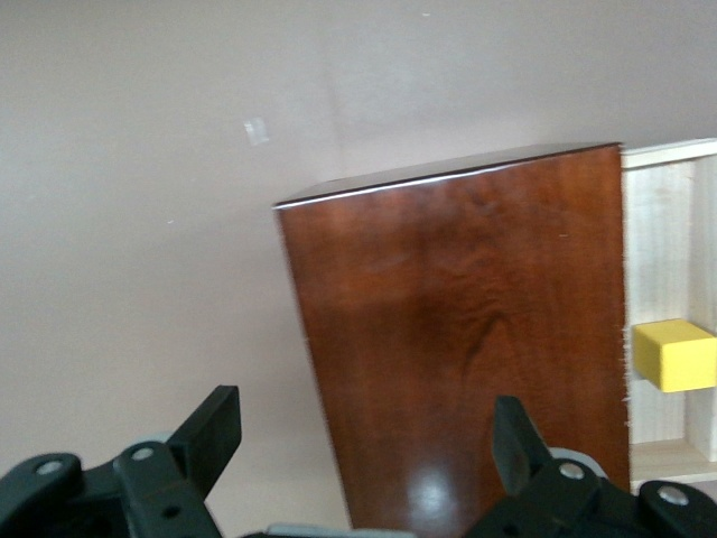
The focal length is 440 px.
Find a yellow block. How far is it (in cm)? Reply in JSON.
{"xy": [673, 352], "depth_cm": 38.4}
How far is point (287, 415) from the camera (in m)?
0.620
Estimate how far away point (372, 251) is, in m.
0.335
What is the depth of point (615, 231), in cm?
31.8
